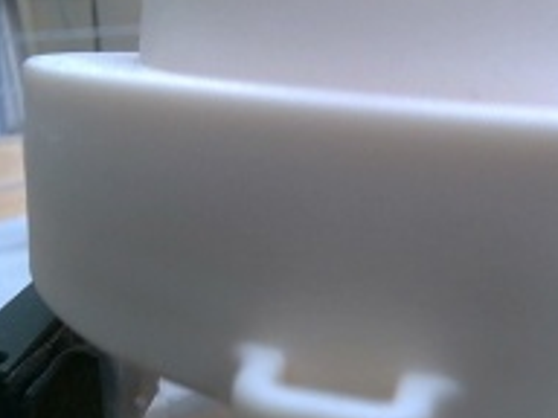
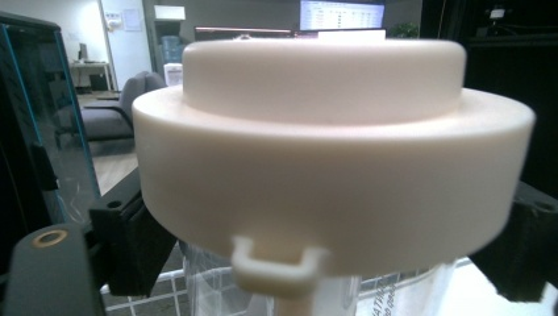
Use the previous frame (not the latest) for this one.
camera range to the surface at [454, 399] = 5 centimeters.
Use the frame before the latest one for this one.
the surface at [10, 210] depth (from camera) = 39 centimeters.
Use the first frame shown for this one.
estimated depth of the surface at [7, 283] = 33 centimeters.
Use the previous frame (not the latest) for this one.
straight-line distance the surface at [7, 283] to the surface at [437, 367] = 32 centimeters.
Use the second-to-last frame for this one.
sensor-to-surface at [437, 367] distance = 5 centimeters.
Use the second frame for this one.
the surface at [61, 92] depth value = 125 centimeters.
